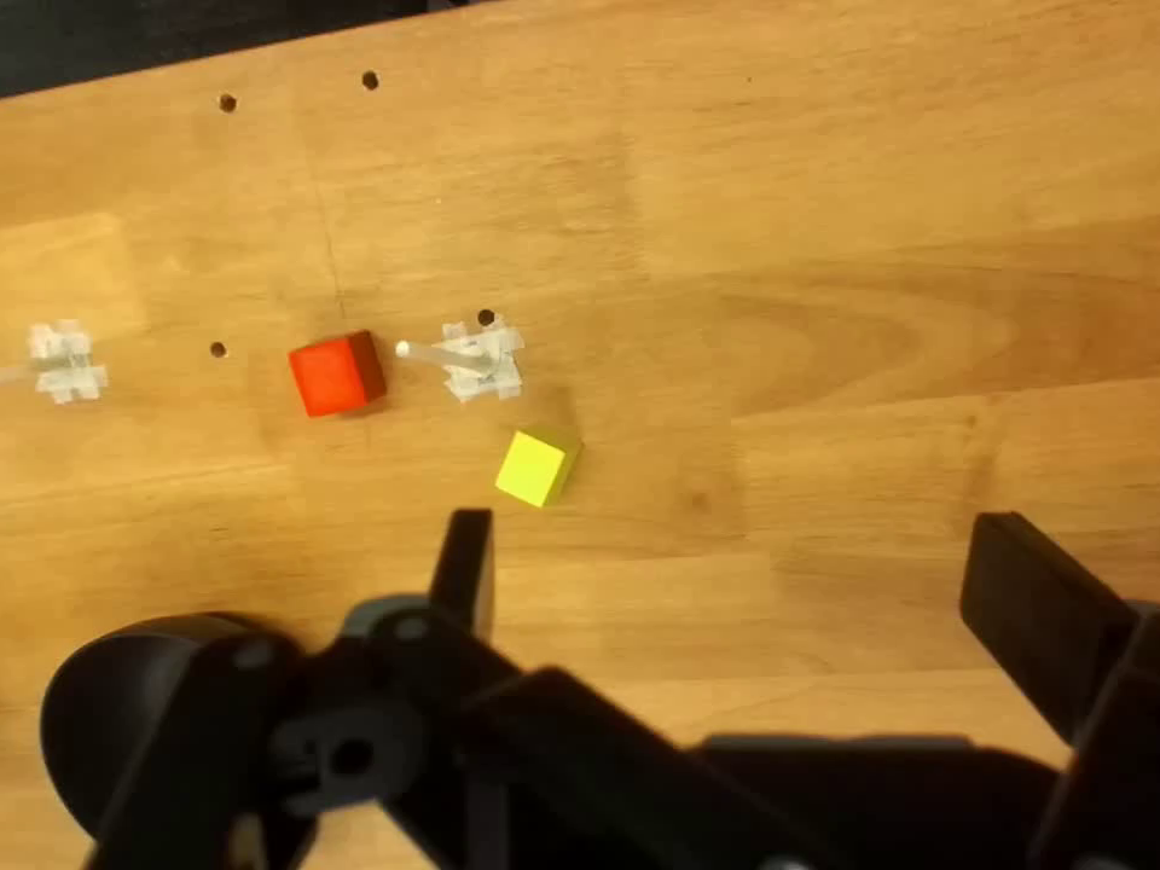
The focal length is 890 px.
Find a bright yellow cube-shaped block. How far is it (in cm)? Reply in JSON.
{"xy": [538, 463], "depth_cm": 45.9}
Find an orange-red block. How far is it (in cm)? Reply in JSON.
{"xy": [340, 378], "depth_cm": 46.8}
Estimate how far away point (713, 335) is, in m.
0.456
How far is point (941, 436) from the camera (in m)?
0.449
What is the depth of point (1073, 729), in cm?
13.2
